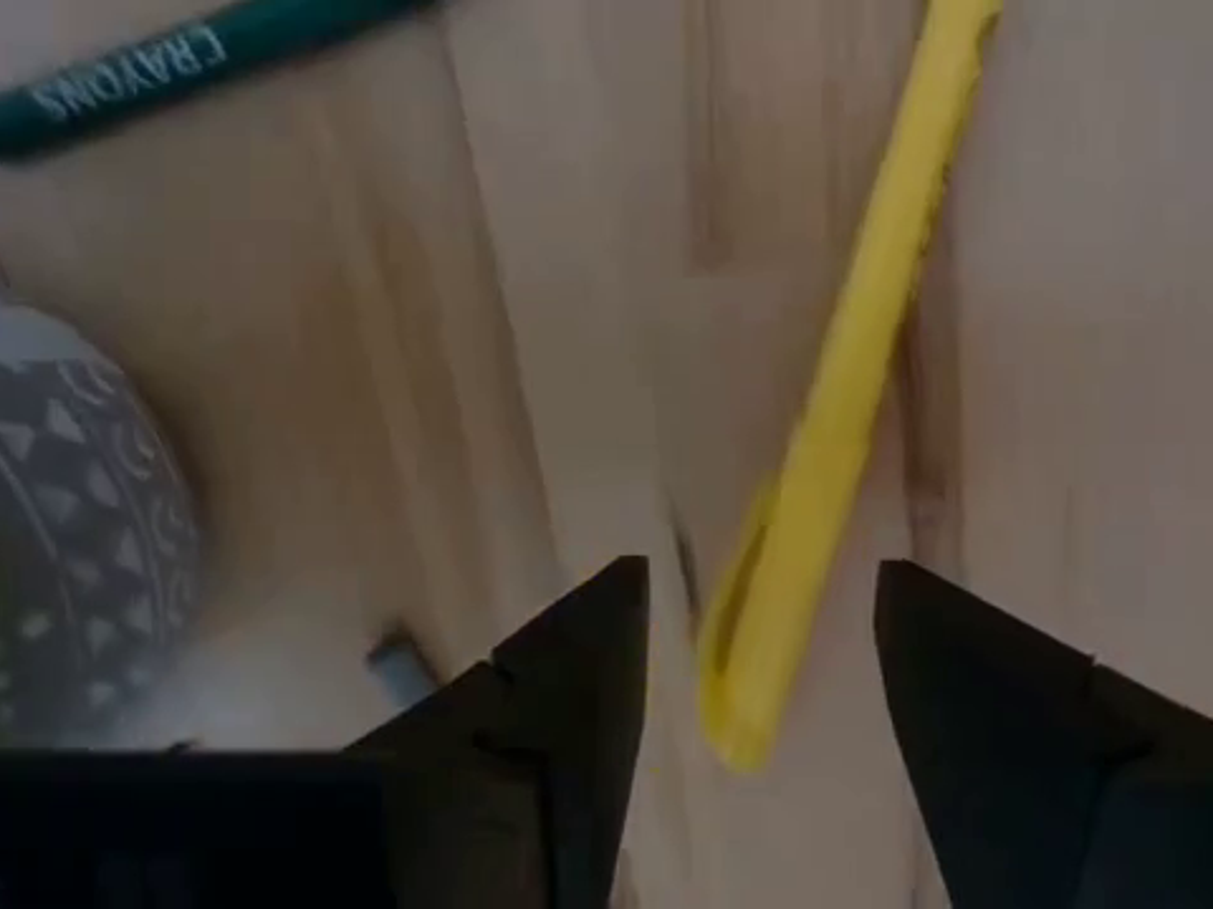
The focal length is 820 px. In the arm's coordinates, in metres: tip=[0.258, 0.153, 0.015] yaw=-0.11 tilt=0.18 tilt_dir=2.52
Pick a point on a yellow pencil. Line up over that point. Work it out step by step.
Yellow pencil: at (840, 407)
Where the gripper would land: (786, 567)
Error right in the picture ≈ 0.007 m
Error up in the picture ≈ 0.023 m
Picture right, in the arm's axes = (cos(yaw), sin(yaw)) = (cos(-0.11), sin(-0.11)) = (0.994, -0.110)
Picture up, in the arm's axes = (-sin(yaw), cos(yaw)) = (0.110, 0.994)
Move = error right · picture right + error up · picture up = 0.007 · (0.994, -0.110) + 0.023 · (0.110, 0.994) = (0.009, 0.022) m
Target = tip + move = (0.258, 0.153) + (0.009, 0.022) = (0.267, 0.175) m
Length of the move = √(0.009² + 0.022²) = 0.024 m
Lined up already (within 0.02 m)? 0.024 ≥ 0.02, so no
